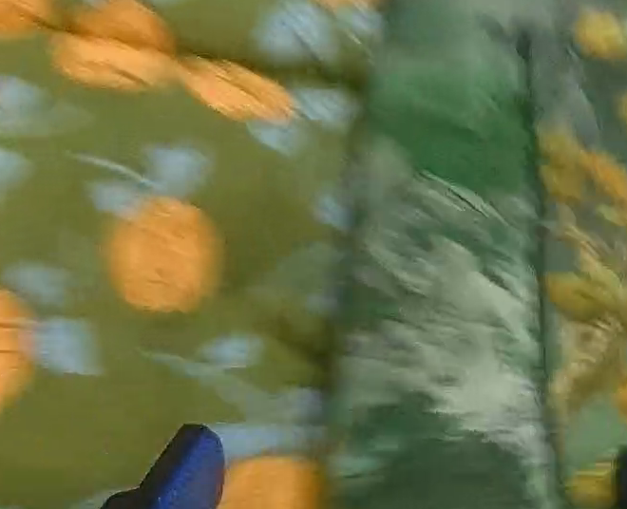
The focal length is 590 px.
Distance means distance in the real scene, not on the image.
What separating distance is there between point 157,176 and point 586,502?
0.117 m

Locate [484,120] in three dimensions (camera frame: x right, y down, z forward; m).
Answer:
(0.038, -0.031, 0.126)

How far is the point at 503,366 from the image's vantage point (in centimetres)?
10.3

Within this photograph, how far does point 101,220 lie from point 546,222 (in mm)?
100

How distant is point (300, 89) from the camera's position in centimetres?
15.1

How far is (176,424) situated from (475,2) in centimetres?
12.6

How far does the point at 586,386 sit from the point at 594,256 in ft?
0.094

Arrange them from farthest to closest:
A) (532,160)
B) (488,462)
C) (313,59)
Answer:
(313,59)
(532,160)
(488,462)

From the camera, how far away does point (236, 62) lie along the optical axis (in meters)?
0.150

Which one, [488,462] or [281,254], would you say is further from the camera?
[281,254]

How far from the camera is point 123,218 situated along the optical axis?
0.438 ft

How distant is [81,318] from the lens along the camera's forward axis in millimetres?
121

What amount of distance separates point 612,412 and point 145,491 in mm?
87

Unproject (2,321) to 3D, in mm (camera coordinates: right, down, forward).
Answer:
(-68, 13, 115)

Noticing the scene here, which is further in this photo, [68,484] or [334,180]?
[334,180]

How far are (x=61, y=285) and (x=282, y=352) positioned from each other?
0.052 meters

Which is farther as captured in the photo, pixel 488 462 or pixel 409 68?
pixel 409 68

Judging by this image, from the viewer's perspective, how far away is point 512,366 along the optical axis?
10.3cm

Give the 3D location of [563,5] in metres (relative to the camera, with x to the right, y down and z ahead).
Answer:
(0.069, -0.073, 0.148)

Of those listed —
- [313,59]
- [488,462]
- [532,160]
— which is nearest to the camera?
[488,462]

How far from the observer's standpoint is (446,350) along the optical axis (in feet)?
0.343

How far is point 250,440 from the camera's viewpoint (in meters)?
0.118

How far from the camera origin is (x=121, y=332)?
123 millimetres
